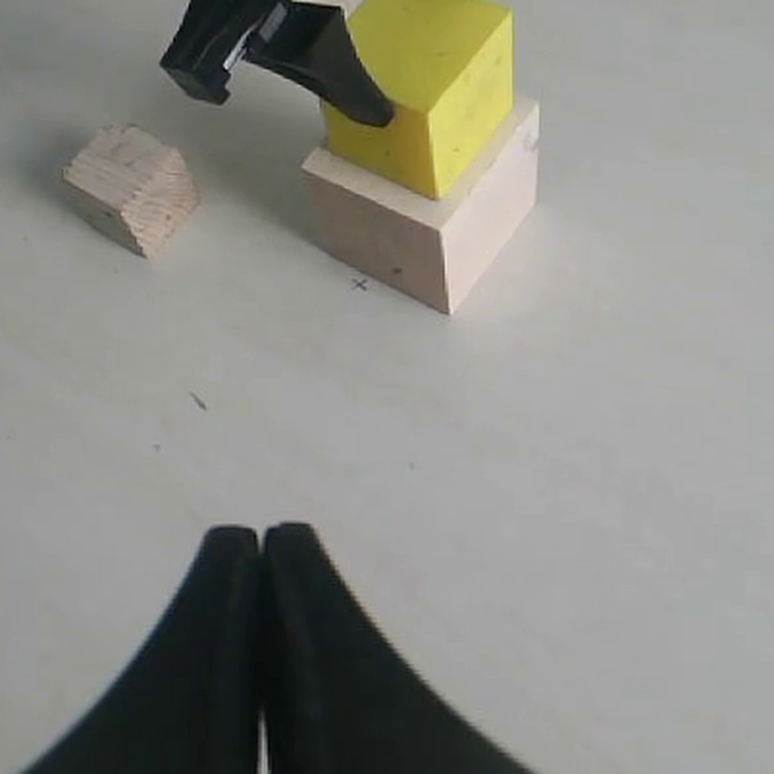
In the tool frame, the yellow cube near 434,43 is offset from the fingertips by 7.7 cm right, 4.9 cm up and 30.3 cm forward.
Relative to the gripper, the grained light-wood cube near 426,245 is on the right.
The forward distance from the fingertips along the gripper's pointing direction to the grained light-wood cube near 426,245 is 32.2 cm.
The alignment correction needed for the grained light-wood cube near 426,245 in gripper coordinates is 8.4 cm right and 4.1 cm down.
